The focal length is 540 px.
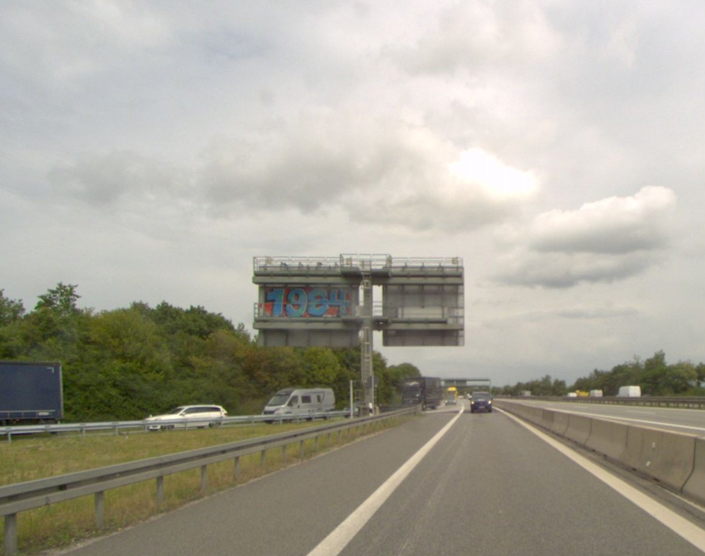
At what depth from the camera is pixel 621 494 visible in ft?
24.3

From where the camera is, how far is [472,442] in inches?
674

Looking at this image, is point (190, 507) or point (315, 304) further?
point (315, 304)

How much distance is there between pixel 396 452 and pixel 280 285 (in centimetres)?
2665

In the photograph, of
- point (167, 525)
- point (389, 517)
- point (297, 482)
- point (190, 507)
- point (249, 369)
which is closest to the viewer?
point (389, 517)

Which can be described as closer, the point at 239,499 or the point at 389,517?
the point at 389,517

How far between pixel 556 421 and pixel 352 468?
10.3 meters

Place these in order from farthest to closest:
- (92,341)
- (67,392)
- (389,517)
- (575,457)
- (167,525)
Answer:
(92,341) → (67,392) → (575,457) → (167,525) → (389,517)

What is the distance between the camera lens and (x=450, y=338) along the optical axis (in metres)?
38.0

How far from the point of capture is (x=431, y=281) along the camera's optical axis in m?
37.7

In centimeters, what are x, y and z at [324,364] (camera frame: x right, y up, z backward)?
(-271, -903, -5871)

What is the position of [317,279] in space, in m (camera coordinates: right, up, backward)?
(-2.08, -0.20, -39.14)

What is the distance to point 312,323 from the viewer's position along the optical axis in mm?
38670

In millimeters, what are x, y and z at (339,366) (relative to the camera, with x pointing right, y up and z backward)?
(-1236, -9298, -59212)

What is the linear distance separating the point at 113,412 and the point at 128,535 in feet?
117

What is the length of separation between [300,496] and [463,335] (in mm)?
29934

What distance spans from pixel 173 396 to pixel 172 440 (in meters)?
18.8

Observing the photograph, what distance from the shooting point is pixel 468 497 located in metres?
7.87

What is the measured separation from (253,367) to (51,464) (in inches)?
1398

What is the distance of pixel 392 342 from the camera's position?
38.7 m

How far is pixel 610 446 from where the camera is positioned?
36.1 feet

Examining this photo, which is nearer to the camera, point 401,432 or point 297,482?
point 297,482

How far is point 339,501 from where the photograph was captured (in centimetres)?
847
